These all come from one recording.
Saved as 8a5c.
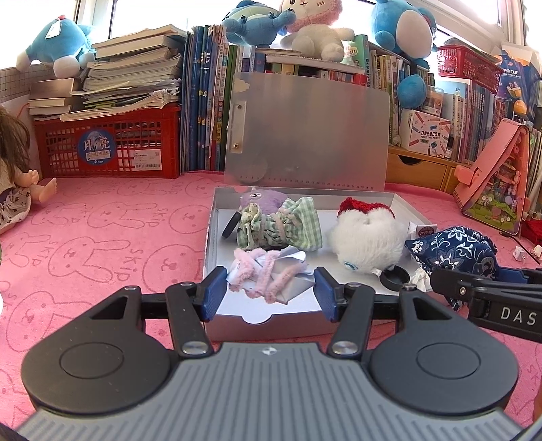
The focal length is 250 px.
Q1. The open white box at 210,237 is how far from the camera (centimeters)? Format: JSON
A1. {"result_cm": 25}

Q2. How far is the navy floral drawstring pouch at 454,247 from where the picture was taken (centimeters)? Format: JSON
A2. {"result_cm": 15}

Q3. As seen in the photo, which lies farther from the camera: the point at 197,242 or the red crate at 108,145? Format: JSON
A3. {"result": "red crate at 108,145"}

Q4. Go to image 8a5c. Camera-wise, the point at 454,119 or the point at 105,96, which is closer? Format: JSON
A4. {"result": "point at 105,96"}

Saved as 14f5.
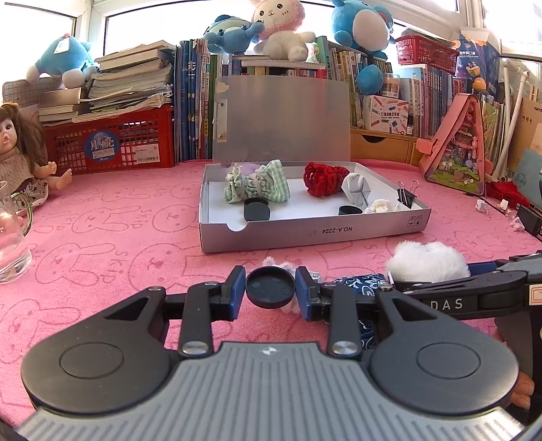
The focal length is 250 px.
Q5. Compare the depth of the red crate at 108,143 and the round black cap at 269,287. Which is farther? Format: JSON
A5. {"result": "red crate"}

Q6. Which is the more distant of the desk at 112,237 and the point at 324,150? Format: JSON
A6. {"result": "point at 324,150"}

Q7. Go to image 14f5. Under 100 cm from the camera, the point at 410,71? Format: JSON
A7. {"result": true}

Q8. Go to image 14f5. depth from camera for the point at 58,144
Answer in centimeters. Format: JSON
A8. {"result_cm": 47}

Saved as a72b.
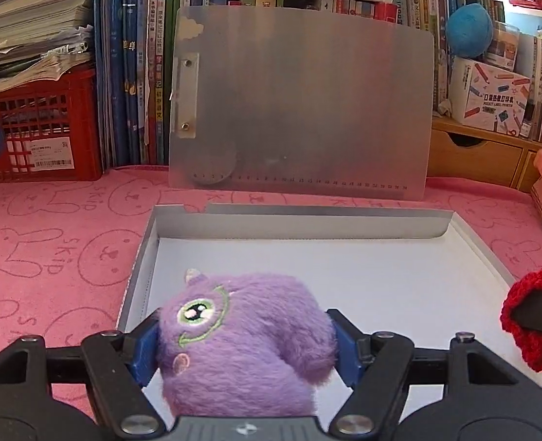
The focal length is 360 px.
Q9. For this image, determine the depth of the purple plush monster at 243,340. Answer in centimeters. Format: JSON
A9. {"result_cm": 11}

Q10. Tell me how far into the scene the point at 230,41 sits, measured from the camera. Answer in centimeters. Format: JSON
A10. {"result_cm": 38}

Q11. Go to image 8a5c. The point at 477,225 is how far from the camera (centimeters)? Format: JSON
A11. {"result_cm": 41}

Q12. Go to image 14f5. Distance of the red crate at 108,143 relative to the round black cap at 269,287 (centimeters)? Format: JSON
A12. {"result_cm": 56}

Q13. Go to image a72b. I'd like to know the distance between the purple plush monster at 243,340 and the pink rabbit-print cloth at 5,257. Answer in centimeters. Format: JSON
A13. {"result_cm": 28}

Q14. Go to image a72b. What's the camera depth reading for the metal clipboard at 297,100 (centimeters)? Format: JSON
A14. {"result_cm": 41}

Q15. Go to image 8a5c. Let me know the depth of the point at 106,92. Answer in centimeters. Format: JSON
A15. {"result_cm": 35}

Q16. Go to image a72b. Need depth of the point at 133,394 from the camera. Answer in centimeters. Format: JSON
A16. {"result_cm": 7}

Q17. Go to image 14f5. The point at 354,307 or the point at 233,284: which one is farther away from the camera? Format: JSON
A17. {"result": "point at 233,284"}

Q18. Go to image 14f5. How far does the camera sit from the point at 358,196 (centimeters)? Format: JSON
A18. {"result_cm": 36}

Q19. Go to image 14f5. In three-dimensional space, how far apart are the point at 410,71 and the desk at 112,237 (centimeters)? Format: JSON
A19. {"result_cm": 82}

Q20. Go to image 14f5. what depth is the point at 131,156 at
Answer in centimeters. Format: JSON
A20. {"result_cm": 52}

